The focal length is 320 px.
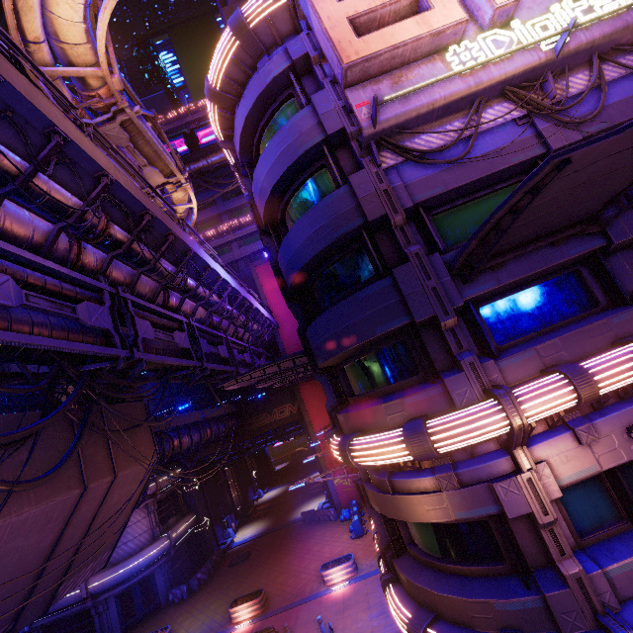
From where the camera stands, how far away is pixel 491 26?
8297 mm

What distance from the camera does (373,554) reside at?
20.8 m

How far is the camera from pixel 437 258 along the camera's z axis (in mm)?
8281

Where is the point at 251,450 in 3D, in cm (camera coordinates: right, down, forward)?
(-759, 1569, 3706)

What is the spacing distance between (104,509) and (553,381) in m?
15.4

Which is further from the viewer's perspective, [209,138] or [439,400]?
[209,138]

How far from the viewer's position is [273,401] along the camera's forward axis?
33.2 meters

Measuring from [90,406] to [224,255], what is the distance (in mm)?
36788

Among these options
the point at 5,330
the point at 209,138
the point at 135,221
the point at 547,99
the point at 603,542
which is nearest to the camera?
the point at 5,330

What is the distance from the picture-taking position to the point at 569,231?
8.01m

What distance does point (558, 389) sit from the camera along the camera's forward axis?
6750 mm

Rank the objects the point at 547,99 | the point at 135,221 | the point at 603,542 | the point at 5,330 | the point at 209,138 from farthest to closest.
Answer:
1. the point at 209,138
2. the point at 135,221
3. the point at 547,99
4. the point at 603,542
5. the point at 5,330

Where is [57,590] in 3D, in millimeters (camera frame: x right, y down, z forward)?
(-9136, 9695, 11180)

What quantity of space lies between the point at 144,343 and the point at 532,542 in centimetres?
1276

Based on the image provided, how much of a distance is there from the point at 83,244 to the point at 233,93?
767 cm

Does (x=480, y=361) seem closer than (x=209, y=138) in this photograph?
Yes

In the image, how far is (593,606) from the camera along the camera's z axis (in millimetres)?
6398

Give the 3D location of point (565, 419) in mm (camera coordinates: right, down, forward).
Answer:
(5845, 2429, 7438)

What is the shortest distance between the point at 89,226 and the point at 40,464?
7135 mm

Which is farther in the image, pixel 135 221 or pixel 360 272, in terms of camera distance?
pixel 135 221

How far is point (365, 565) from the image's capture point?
20000 mm

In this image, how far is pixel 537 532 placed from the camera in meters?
7.07

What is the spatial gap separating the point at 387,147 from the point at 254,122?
18.4 ft
